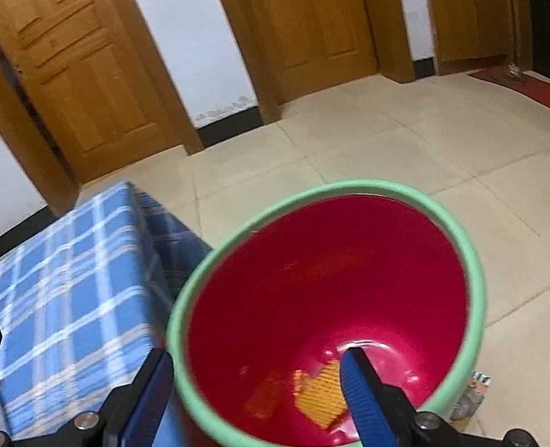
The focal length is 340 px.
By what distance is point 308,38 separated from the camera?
183.2 cm

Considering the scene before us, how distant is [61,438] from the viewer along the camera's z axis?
5.6 centimetres

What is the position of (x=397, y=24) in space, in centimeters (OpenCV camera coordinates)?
(71.4, -117.6, 166.2)

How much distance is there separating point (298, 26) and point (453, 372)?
2.032m

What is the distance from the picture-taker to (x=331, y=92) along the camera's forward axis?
197.5 cm

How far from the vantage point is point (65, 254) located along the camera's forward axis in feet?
1.153

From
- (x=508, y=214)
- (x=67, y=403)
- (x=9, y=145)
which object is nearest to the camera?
(x=67, y=403)

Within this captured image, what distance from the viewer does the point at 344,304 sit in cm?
41.4

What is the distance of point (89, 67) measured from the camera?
159.2 cm

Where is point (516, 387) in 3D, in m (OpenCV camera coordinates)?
(0.536, 0.331, 0.541)

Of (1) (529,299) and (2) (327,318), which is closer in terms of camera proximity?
(2) (327,318)

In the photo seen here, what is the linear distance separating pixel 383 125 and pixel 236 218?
2.740 ft

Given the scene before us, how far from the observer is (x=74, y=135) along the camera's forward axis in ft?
5.989

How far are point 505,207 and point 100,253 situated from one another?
1.138 m

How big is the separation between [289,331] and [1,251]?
2274 mm

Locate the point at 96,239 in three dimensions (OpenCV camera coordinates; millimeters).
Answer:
(-204, 14, 353)

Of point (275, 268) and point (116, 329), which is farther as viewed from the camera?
point (275, 268)

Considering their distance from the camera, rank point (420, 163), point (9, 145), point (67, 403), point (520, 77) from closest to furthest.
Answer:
point (67, 403)
point (420, 163)
point (9, 145)
point (520, 77)

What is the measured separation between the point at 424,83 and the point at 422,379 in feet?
6.329

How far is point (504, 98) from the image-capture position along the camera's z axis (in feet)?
4.971

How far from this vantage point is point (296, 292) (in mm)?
389

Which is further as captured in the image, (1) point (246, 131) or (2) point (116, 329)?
(1) point (246, 131)

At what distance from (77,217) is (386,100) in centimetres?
172.5
